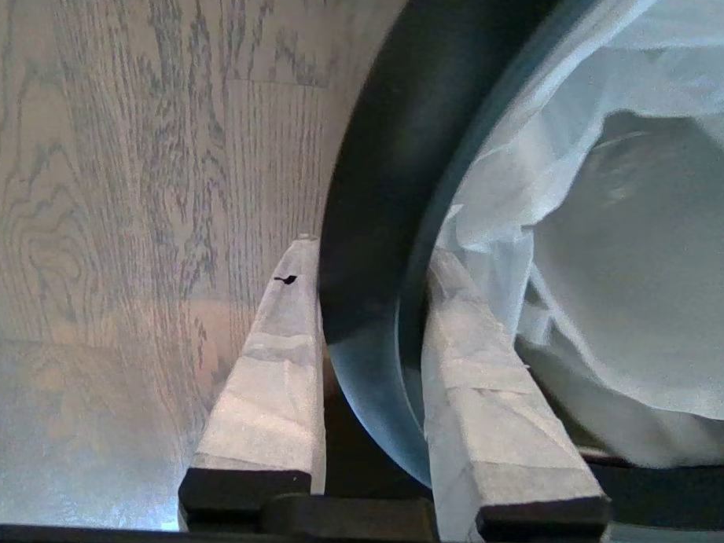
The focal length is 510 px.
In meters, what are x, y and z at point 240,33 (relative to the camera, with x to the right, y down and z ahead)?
(-0.096, -0.185, 0.393)

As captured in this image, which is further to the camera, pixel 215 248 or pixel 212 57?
pixel 215 248

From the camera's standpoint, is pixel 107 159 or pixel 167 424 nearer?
pixel 107 159

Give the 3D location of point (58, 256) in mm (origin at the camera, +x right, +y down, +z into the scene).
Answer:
(-305, -15, 486)

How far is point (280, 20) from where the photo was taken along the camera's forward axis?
389 millimetres

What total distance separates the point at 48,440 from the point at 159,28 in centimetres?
55.6

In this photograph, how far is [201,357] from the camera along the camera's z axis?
56.6 centimetres

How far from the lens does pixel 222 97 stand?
0.419 metres

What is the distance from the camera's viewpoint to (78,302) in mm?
516

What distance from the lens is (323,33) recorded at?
39.5 centimetres

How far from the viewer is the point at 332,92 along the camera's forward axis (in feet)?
1.385

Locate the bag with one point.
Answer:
(663, 290)

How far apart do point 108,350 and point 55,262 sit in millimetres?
121

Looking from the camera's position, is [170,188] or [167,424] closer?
[170,188]

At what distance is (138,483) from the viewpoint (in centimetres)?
70.4

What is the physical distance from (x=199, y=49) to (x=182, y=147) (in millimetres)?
83

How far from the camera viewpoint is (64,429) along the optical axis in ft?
2.074

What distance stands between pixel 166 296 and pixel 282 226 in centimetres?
14.9
